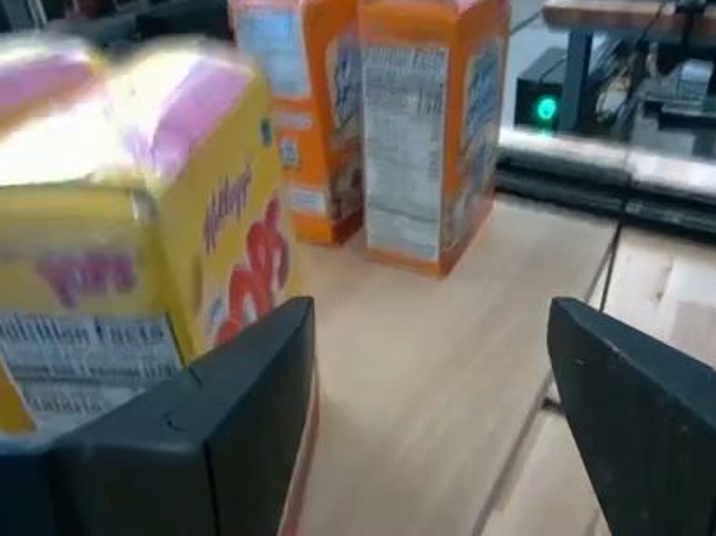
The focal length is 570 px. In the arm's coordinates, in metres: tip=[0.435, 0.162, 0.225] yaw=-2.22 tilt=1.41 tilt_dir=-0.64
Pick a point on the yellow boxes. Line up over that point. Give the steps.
Yellow boxes: pixel (88, 240)
Going straight down, the gripper lands: below the picture
Error right in the picture ≈ -0.056 m
Error up in the picture ≈ -0.009 m, after correcting for the viewing angle (in raw pixels, the point is above the landing spot)
Picture right, in the arm's axes = (cos(yaw), sin(yaw)) = (cos(-2.22), sin(-2.22)) = (-0.605, -0.797)
Picture up, in the arm's axes = (-sin(yaw), cos(yaw)) = (0.797, -0.605)
Move = error right × picture right + error up × picture up = -0.056 × (-0.605, -0.797) + (-0.009) × (0.797, -0.605) = (0.027, 0.050) m
Goal = tip + move = (0.435, 0.162) + (0.027, 0.050) = (0.462, 0.212) m
Distance to move = √(0.027² + 0.050²) = 0.057 m
Lined up already (within 0.02 m)? 0.057 ≥ 0.02, so no
